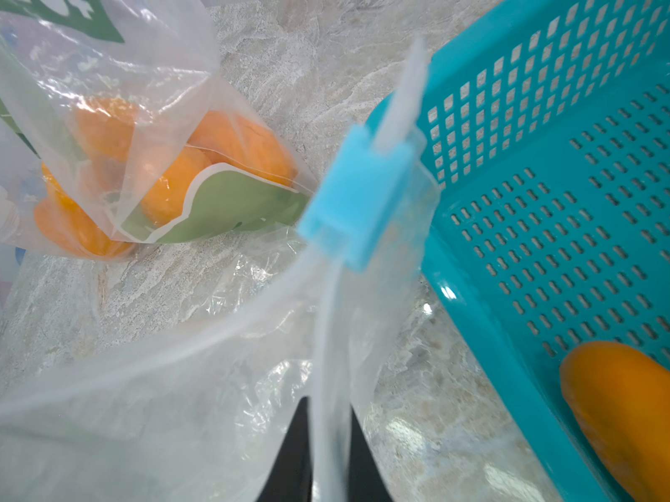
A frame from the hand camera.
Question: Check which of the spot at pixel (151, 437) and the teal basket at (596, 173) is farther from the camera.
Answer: The spot at pixel (151, 437)

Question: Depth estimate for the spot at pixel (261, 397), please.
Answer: 256 mm

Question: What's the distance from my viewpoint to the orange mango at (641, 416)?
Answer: 126 mm

